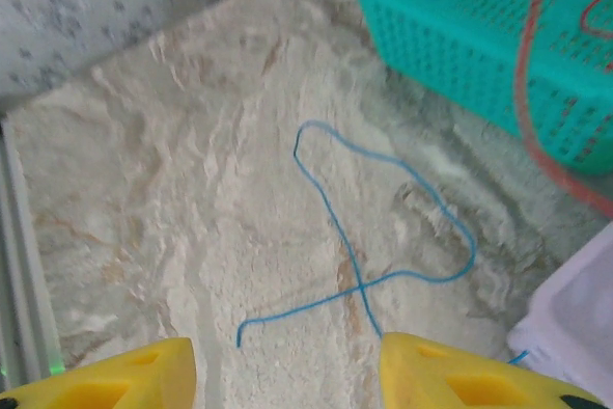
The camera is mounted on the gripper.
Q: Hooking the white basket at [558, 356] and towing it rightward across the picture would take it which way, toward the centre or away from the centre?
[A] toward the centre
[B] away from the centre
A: B
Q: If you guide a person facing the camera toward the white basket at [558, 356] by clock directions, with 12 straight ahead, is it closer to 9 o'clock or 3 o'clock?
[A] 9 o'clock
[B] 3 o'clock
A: A
